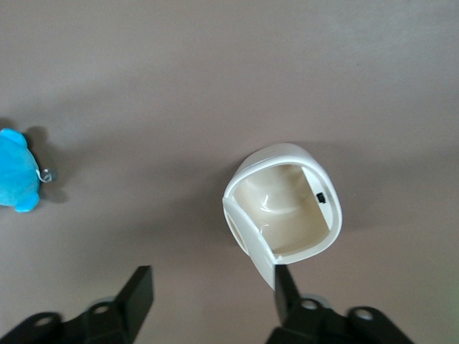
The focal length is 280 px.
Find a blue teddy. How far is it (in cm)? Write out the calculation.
Position in the image: (19, 172)
Edges: (25, 139), (25, 211)
Apparent size = 211 - 139 = 72 px
Real size ≈ 12.5 cm
Depth = focal length · real size / apparent size = 280 · 12.5 / 72 = 48.6 cm
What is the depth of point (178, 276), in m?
0.53
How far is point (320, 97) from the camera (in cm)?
40.6
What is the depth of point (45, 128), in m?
0.48
